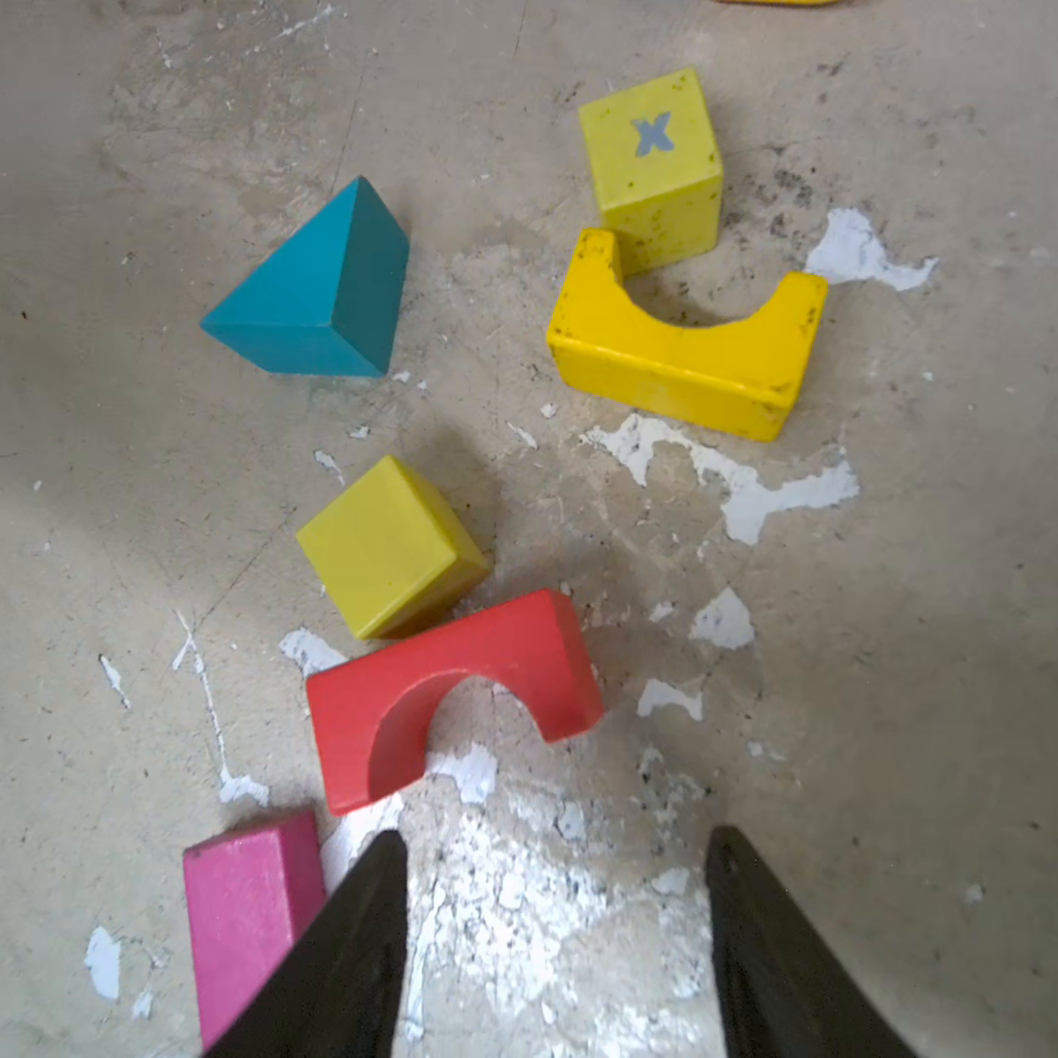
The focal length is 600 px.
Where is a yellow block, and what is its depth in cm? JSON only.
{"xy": [716, 376], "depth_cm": 13.0}
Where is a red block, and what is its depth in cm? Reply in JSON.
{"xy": [516, 644], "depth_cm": 12.8}
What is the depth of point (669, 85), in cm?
14.2
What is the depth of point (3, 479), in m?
0.199
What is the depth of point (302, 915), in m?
0.147
